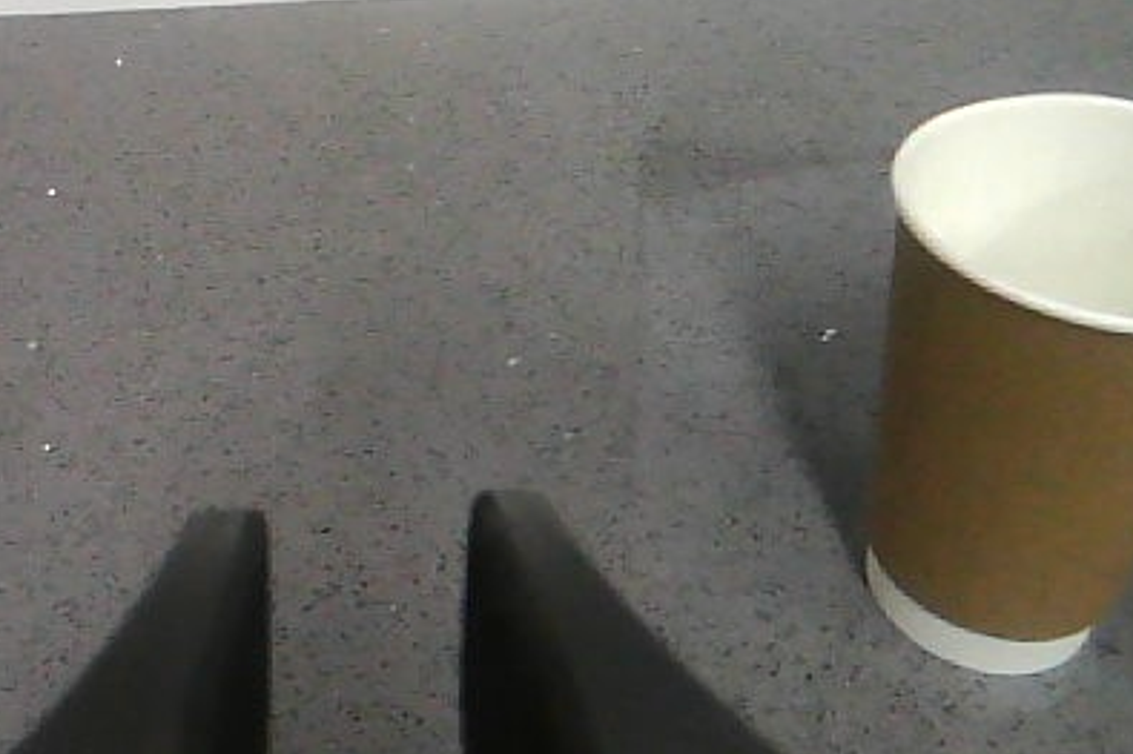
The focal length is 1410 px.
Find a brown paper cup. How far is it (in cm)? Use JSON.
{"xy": [1100, 262], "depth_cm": 35.8}
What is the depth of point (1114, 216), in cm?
35.5
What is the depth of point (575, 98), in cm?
61.3
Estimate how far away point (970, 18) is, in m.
0.659
